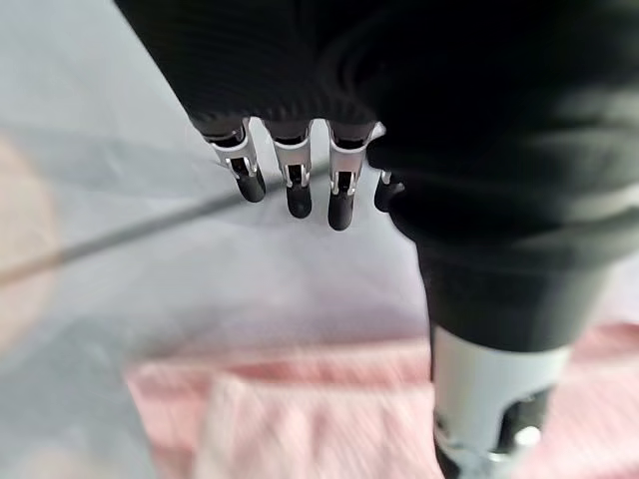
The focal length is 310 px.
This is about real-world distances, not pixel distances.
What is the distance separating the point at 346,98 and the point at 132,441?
0.33 meters

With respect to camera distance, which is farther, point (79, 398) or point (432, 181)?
point (79, 398)

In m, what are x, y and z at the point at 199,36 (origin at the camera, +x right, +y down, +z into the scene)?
(-0.025, -0.044, 0.062)

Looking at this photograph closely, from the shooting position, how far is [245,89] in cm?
7.5

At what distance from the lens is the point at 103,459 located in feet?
0.92

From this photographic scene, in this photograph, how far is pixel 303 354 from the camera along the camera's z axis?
0.738ft

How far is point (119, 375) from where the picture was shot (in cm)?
24.0

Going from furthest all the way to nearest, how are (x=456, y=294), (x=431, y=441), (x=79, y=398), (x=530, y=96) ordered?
1. (x=79, y=398)
2. (x=431, y=441)
3. (x=456, y=294)
4. (x=530, y=96)

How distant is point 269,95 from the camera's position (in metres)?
0.08

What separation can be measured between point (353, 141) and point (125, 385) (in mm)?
252

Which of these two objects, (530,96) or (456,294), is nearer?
(530,96)

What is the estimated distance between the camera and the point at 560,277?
0.05 m

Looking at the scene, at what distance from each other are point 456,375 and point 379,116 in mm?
65

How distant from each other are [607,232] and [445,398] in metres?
0.06

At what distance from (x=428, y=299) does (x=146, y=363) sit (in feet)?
0.77

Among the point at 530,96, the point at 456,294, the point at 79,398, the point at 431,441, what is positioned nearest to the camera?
the point at 530,96

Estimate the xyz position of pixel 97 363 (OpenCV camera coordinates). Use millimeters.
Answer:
(-172, 80, 234)

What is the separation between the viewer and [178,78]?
7.5 centimetres

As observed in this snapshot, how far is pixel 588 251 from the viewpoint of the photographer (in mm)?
53

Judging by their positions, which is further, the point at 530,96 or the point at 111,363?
the point at 111,363

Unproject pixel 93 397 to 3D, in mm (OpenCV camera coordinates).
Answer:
(-187, 112, 249)

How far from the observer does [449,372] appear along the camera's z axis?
0.08m

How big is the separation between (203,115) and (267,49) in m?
0.04
